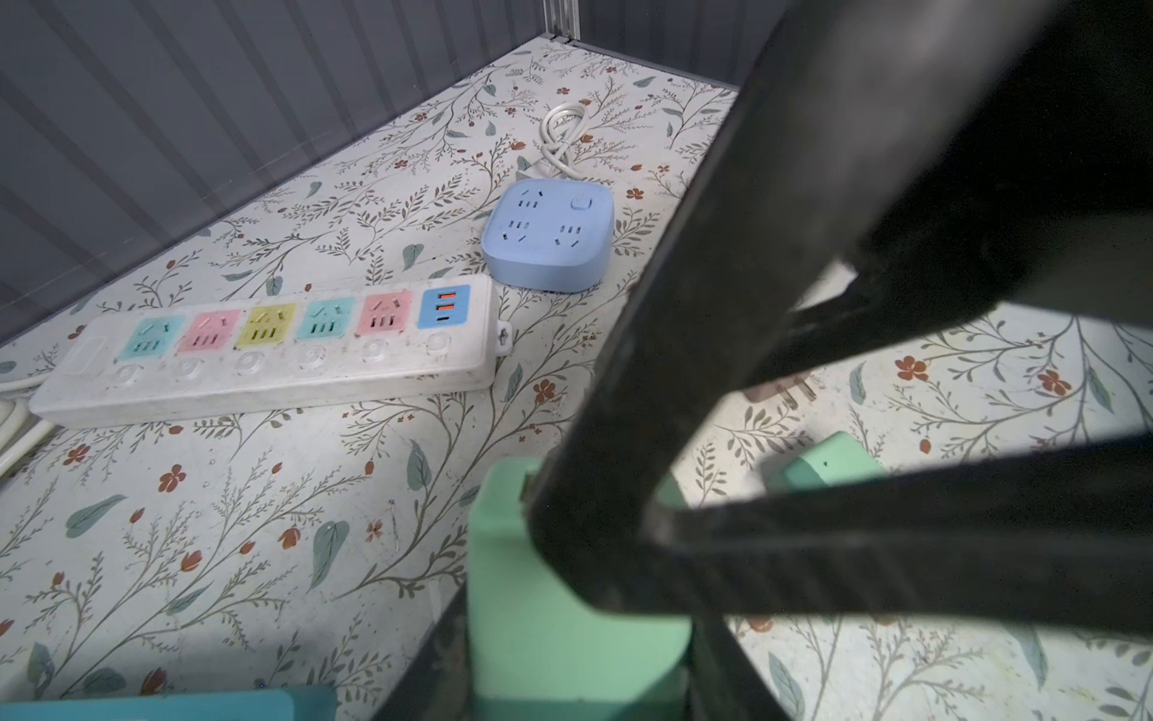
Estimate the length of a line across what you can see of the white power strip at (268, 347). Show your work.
True span ≈ 8.0 cm
Endpoints: (264, 298), (275, 408)
Span in pixels = sqrt((275 - 264)^2 + (408 - 298)^2) = 111 px
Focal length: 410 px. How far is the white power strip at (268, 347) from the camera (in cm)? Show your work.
Distance from the camera = focal length * true span / span in pixels = 410 * 8.0 / 111 = 29.5 cm
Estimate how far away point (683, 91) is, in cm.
47.1
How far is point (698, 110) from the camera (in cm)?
44.7
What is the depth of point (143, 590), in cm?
22.4
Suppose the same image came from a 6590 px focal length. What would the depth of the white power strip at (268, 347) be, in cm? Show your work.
Distance from the camera = focal length * true span / span in pixels = 6590 * 8.0 / 111 = 475.0 cm
